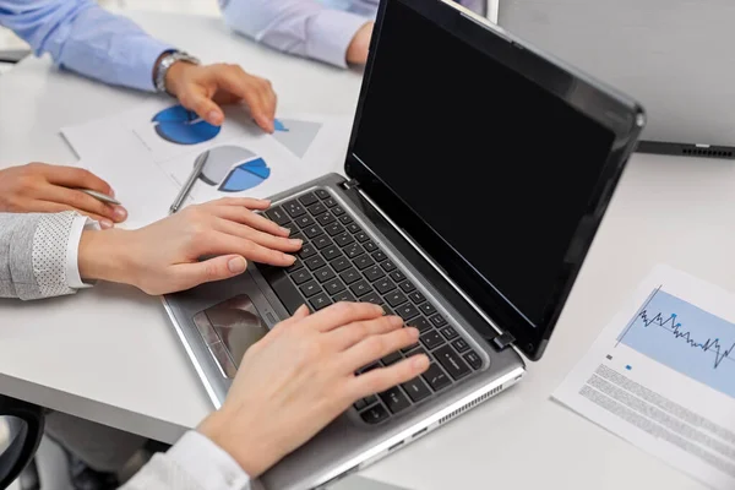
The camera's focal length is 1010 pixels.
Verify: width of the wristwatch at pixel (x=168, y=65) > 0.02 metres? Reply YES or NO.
YES
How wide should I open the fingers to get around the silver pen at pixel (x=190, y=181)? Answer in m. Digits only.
0.009
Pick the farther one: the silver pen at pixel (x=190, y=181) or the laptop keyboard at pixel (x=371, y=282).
silver pen
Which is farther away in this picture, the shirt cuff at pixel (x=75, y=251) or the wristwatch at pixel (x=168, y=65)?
wristwatch
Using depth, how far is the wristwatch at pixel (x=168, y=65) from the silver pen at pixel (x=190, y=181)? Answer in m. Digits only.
0.215
